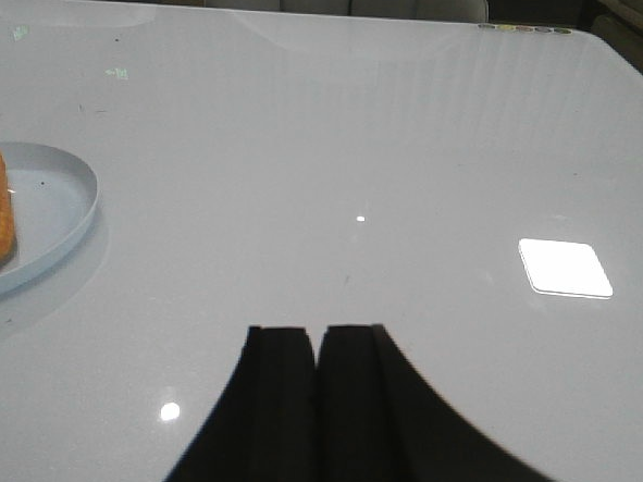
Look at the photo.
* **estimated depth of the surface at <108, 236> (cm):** 37.0
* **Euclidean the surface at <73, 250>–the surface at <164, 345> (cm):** 11.2
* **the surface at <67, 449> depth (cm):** 24.7
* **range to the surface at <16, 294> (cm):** 32.3
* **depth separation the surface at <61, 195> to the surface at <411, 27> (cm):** 38.8
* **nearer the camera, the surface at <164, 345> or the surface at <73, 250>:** surface at <164, 345>
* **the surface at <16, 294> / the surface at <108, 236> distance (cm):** 6.9
